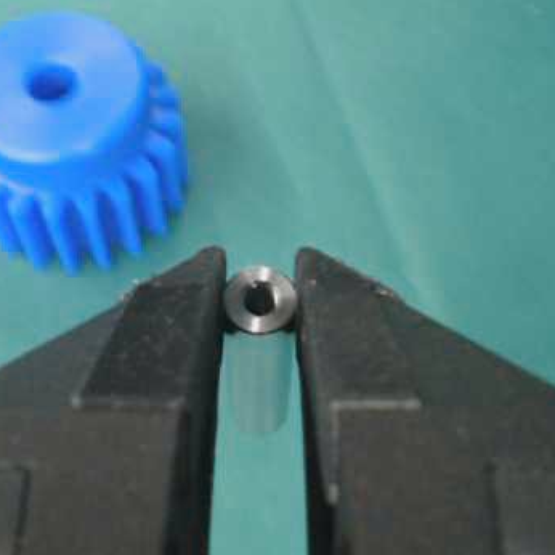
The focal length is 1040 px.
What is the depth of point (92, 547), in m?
0.08
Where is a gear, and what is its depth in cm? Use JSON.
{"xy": [66, 138], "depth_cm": 26.3}
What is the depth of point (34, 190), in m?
0.27
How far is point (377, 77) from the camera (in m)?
0.33
